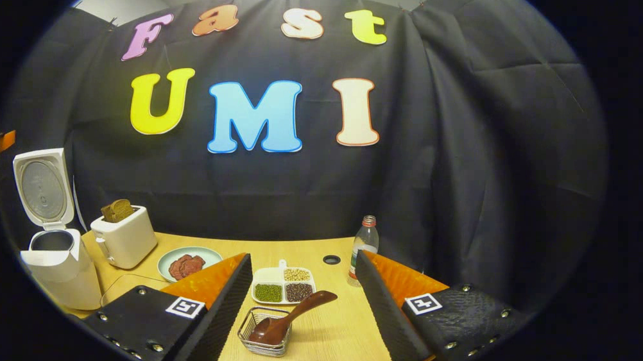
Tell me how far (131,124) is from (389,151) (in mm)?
1106

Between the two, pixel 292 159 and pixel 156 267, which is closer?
pixel 156 267

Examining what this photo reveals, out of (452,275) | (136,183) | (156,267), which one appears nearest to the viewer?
(156,267)

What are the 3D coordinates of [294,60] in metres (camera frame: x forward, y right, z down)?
(0.665, -0.092, -0.525)

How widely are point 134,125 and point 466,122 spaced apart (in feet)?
4.303

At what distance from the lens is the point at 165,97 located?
23.13 inches

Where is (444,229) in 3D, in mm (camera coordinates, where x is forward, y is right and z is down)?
(628, 446, 206)

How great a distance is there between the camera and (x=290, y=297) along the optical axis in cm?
40.9

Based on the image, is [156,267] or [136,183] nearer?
[156,267]

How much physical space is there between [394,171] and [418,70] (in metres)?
0.515

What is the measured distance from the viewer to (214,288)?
0.280 ft

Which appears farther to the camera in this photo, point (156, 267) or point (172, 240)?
point (172, 240)

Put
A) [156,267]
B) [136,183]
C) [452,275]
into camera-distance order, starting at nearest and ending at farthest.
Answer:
[156,267], [452,275], [136,183]

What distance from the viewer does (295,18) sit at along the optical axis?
630 millimetres

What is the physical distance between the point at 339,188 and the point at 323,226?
183mm

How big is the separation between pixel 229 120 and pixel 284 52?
0.381 m

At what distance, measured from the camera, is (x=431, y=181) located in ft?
2.346

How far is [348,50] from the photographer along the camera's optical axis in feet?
2.250

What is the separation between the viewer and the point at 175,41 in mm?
530

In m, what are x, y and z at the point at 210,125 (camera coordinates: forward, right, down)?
(0.653, -0.408, -0.226)

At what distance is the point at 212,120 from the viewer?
2.139 ft

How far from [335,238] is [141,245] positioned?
71.9 cm

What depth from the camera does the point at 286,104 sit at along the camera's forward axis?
0.691 meters
